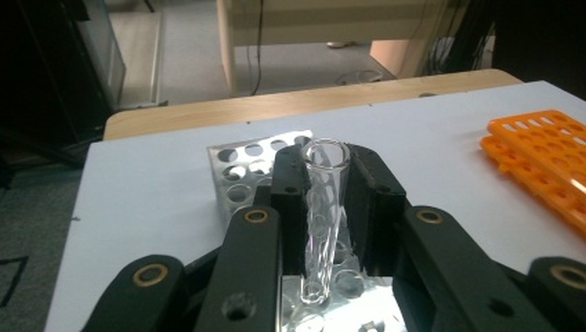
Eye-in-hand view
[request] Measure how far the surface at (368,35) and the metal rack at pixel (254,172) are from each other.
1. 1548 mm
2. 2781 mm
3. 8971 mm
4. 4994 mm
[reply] 1
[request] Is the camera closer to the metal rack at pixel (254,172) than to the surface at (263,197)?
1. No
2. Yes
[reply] 1
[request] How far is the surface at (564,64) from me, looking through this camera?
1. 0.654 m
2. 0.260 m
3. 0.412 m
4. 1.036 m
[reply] 4
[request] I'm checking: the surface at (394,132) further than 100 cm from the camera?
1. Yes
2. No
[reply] 2
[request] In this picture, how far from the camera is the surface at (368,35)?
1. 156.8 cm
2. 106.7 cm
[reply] 1
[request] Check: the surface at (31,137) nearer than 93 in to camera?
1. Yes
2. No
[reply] 1
